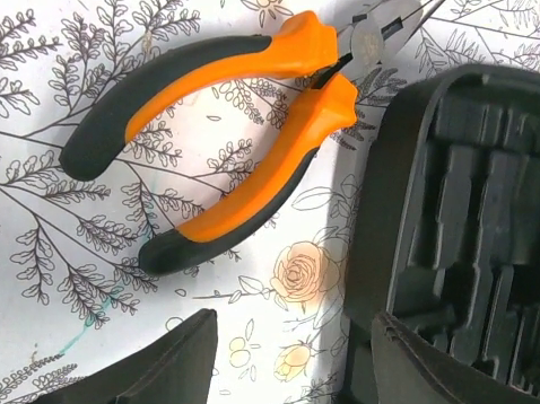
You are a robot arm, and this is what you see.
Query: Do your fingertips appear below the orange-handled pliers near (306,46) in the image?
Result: Yes
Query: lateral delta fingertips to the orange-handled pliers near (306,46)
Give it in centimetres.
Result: Right: 0.5 centimeters
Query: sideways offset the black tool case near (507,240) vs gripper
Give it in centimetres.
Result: Right: 11.3 centimeters
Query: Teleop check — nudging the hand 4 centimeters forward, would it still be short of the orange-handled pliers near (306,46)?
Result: Yes
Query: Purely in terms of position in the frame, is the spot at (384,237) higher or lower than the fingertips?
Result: Higher
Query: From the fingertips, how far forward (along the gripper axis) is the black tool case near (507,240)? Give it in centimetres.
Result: 7.7 centimeters
